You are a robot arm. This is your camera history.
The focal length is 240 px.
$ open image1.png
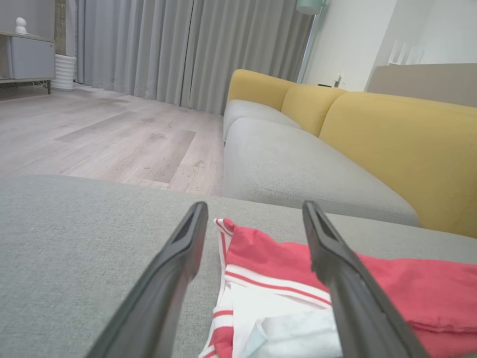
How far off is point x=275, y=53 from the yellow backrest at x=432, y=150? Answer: About 309 centimetres.
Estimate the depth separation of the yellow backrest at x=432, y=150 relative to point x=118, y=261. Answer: About 51 centimetres.
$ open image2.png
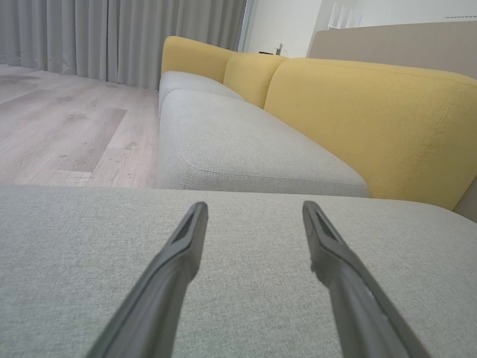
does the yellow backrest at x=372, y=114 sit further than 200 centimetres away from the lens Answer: No.
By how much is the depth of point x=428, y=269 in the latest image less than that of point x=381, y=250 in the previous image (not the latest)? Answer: 9 centimetres.
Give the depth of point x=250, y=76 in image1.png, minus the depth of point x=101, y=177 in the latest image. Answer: 167 centimetres.
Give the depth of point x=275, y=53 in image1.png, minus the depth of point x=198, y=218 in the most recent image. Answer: 328 centimetres.
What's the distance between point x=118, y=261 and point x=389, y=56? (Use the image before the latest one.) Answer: About 207 centimetres.
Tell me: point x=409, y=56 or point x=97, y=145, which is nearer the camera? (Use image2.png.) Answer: Point x=409, y=56.
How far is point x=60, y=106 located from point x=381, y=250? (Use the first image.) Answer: About 258 centimetres.
